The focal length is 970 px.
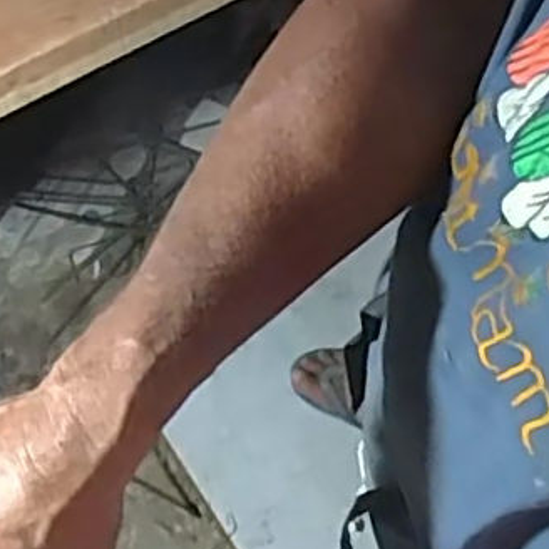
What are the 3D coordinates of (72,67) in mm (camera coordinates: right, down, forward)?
(-199, -204, 954)

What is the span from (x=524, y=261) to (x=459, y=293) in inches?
1.93

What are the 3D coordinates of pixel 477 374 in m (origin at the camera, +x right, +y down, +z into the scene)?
(0.080, 0.039, 0.386)

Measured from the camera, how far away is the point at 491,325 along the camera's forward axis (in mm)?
367

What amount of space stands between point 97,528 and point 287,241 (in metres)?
0.140

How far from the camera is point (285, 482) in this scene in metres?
1.472

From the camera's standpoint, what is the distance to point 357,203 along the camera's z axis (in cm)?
40.8

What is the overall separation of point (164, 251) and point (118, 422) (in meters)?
0.070

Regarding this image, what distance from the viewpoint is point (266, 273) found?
40.0 centimetres

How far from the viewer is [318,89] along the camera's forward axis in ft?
1.258

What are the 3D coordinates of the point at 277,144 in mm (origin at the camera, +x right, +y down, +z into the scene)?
(1, -52, 390)

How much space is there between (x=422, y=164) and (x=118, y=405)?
6.37 inches

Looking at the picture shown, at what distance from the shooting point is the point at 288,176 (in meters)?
0.389

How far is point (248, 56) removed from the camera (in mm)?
1779

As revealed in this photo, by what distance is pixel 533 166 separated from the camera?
0.329 meters

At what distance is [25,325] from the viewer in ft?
5.361
